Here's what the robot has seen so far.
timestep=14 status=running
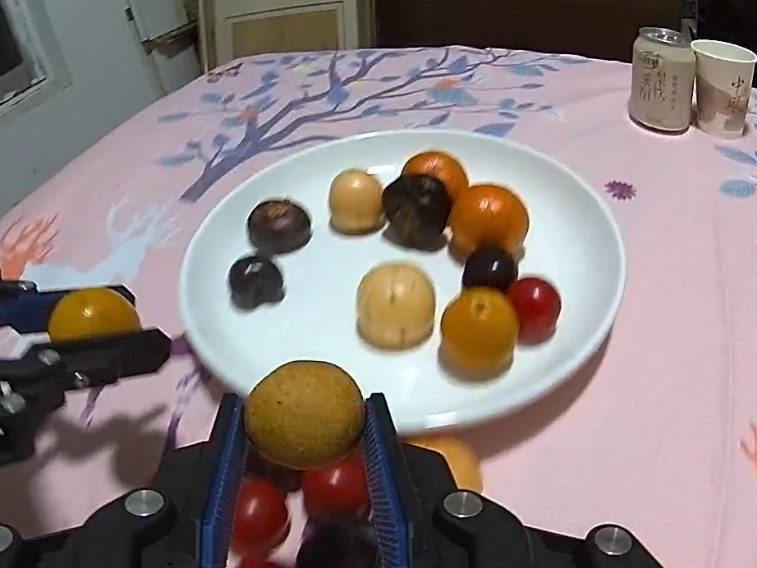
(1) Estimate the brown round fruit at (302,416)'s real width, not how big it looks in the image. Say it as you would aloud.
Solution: one inch
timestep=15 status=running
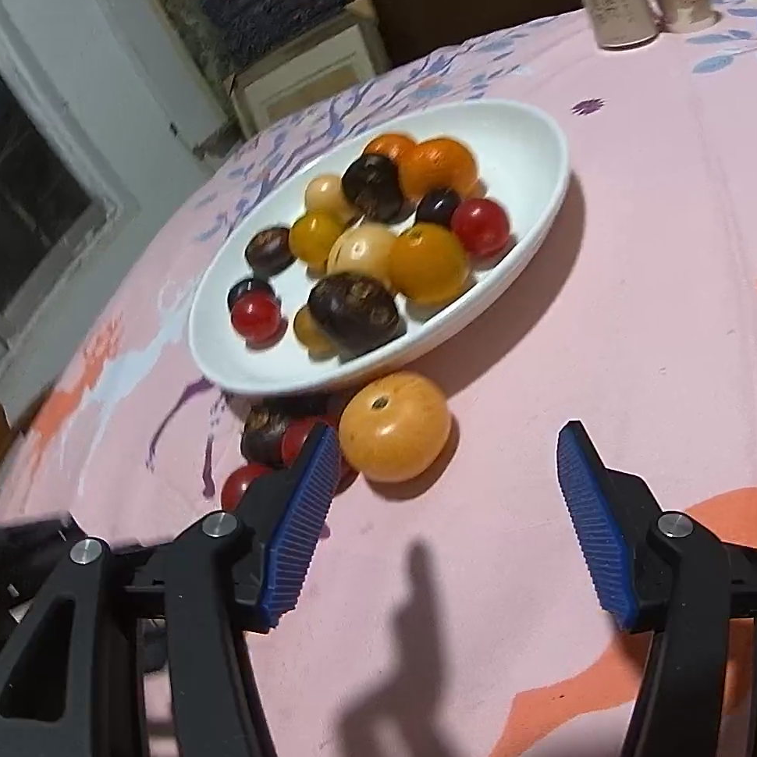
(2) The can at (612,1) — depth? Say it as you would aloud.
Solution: fourteen inches
